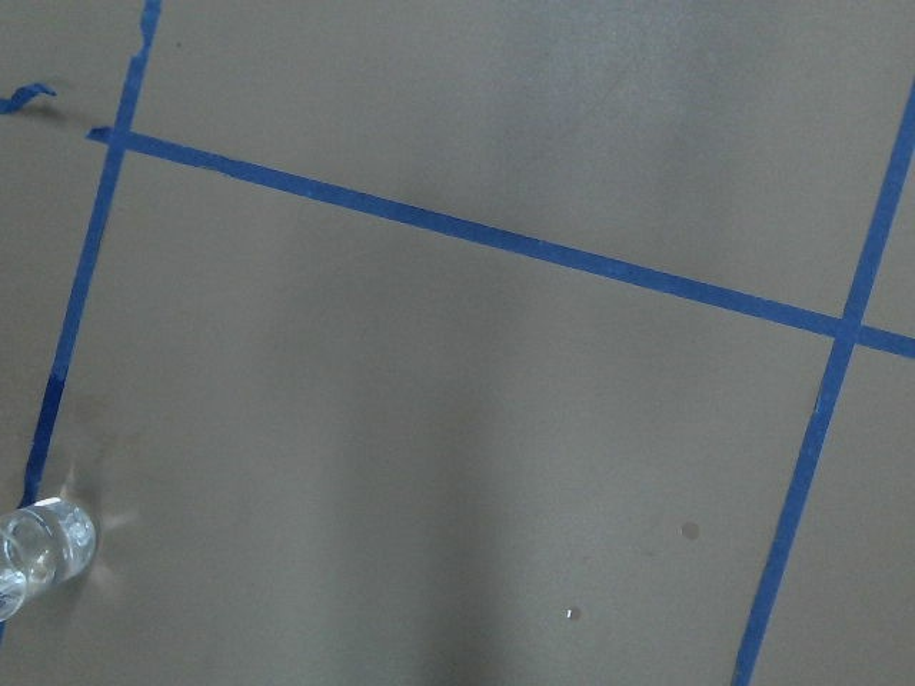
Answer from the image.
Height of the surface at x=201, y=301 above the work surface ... 0 centimetres
